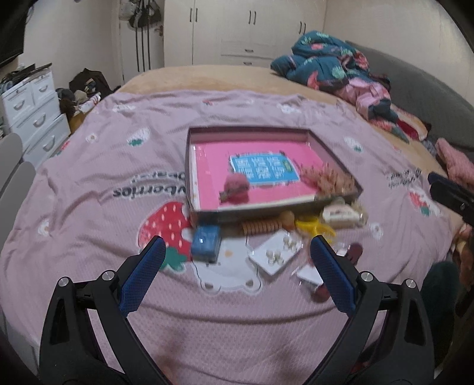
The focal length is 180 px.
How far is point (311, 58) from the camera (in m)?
1.00
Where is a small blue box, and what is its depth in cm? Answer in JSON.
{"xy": [206, 243], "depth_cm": 20.4}
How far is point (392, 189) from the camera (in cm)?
34.0
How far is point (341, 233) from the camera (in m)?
0.25
